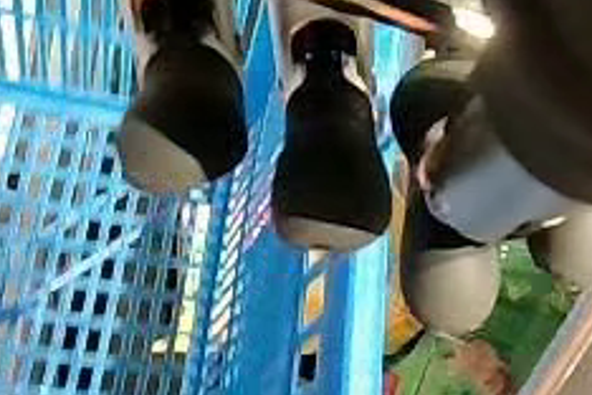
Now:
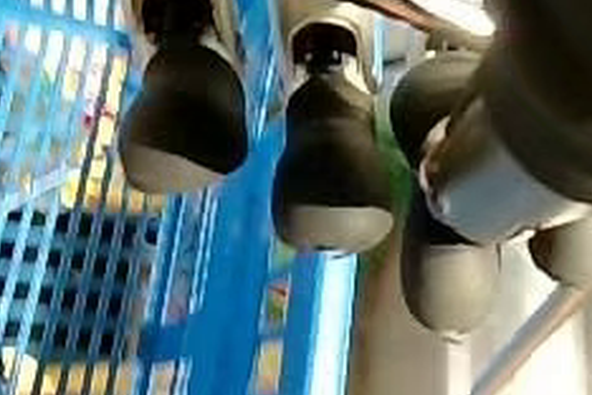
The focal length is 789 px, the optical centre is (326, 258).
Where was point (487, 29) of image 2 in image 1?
on the gripper
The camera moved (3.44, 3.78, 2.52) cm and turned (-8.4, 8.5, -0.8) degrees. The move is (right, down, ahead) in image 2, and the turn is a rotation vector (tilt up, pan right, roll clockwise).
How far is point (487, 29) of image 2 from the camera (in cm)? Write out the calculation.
In image 1: it moves with the camera, so can't triangulate
Depth by eye ~ 10.8 cm
